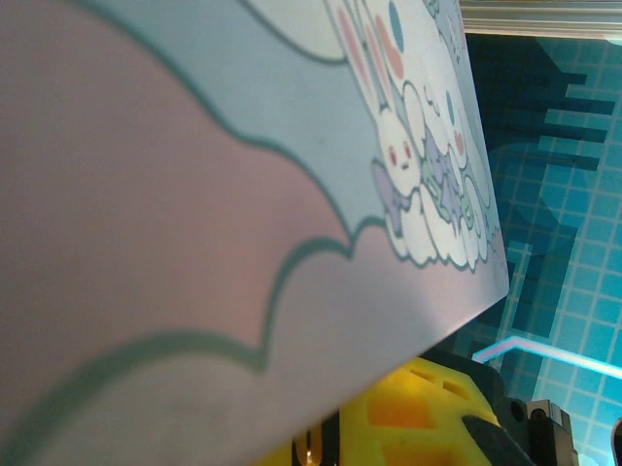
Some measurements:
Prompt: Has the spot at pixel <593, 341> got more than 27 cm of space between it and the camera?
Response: yes

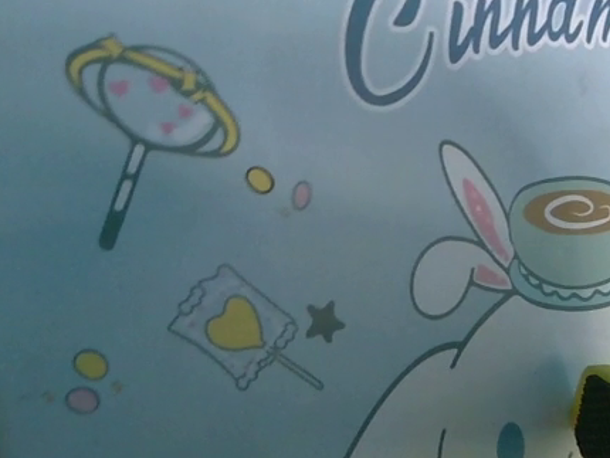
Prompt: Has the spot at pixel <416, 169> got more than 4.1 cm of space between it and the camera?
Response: yes

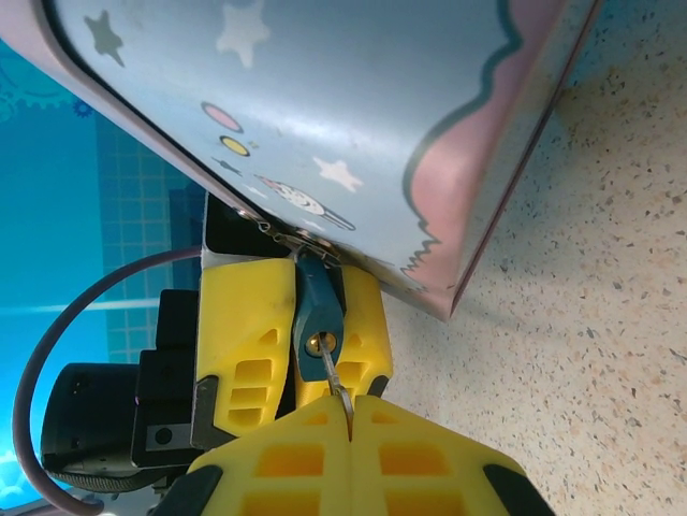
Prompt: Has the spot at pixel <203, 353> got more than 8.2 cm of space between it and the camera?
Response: yes

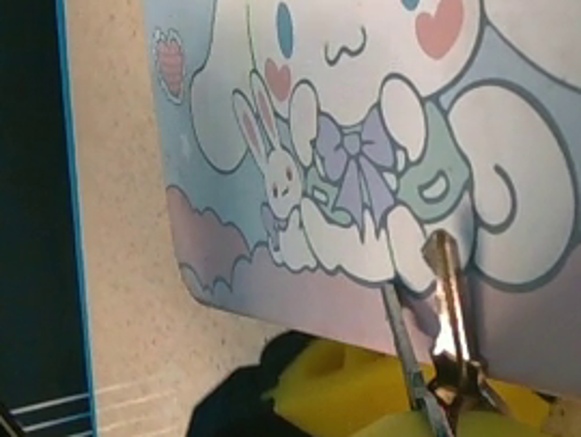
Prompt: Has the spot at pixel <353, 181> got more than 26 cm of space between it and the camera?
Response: no

